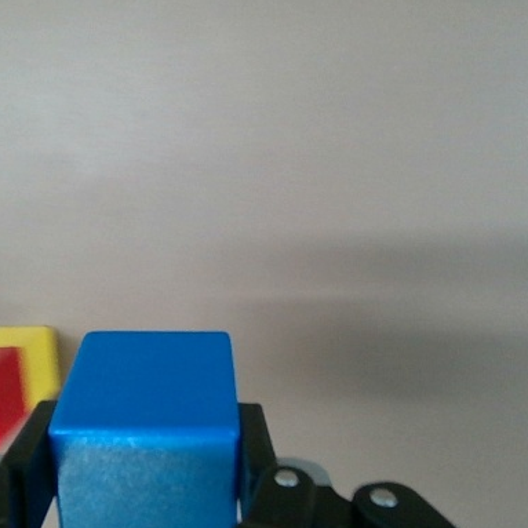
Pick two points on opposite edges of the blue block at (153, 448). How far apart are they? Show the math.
Actual size ~ 4.6 cm
Edge pixels: (52, 446), (237, 450)
Size in pixels = sqrt((237 - 52)**2 + (450 - 446)**2) = 185 px
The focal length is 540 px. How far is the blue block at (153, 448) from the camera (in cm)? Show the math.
Distance from the camera = focal length * actual size / size in pixels = 540 * 4.6 / 185 = 13.4 cm
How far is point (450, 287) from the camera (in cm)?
35.3
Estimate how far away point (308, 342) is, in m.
0.371
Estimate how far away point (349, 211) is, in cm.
35.6
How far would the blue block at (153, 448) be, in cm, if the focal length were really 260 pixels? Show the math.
Distance from the camera = focal length * actual size / size in pixels = 260 * 4.6 / 185 = 6.5 cm
